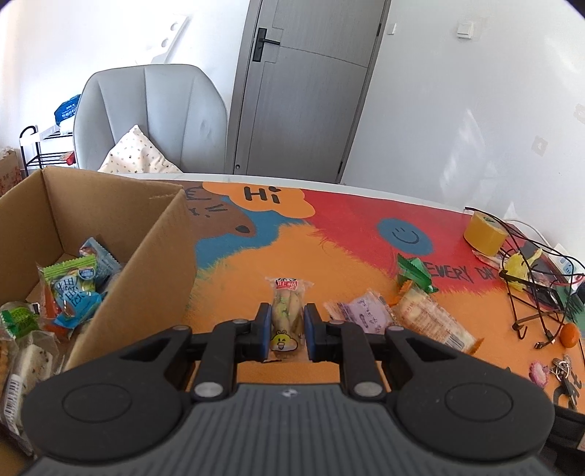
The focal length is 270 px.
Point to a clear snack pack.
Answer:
[288,311]

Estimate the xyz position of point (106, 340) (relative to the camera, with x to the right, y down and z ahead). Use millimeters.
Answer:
(-71, 37, 84)

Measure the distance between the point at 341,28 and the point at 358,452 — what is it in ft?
6.181

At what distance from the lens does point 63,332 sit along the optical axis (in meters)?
0.138

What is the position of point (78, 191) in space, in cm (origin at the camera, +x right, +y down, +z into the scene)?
(-16.7, -4.2, 16.7)

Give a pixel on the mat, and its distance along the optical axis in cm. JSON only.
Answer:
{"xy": [256, 264], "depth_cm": 26.8}

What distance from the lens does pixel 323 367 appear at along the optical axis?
0.628 ft

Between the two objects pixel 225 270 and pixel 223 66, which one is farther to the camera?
pixel 223 66

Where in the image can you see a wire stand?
(530,293)

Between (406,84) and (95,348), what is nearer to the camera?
(95,348)

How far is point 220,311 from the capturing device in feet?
0.706

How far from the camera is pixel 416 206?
0.468 m

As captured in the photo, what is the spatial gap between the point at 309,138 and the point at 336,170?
12.81 inches

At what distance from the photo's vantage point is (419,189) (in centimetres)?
111.1

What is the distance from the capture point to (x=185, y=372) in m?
0.080

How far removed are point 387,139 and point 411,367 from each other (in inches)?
60.25

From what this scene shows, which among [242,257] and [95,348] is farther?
[242,257]

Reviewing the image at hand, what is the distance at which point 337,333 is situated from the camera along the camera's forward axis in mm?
102

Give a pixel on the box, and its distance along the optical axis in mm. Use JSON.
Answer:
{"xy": [157, 256], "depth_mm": 132}

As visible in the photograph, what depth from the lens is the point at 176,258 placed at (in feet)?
0.513

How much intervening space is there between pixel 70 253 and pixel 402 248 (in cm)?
38.9
